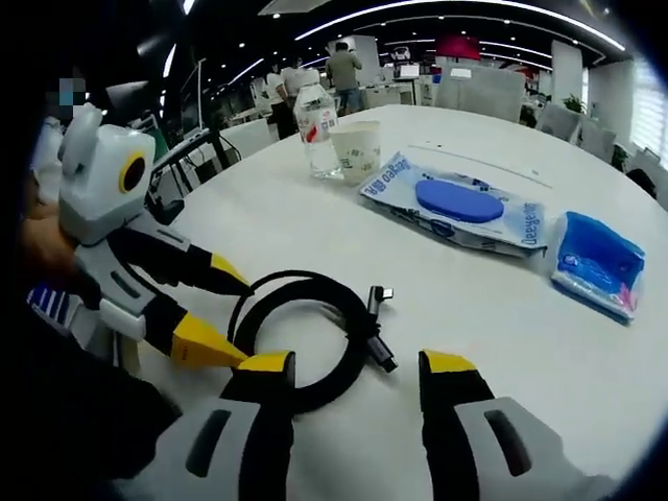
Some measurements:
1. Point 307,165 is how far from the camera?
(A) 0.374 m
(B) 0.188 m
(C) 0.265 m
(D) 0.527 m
D
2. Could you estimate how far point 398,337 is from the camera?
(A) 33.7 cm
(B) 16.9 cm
B
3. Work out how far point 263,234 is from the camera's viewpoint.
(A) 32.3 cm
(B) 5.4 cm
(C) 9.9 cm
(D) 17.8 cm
A
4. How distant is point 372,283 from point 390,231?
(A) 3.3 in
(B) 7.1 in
A
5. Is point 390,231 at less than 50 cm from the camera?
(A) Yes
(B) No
A
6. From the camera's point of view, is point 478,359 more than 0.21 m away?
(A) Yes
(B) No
B
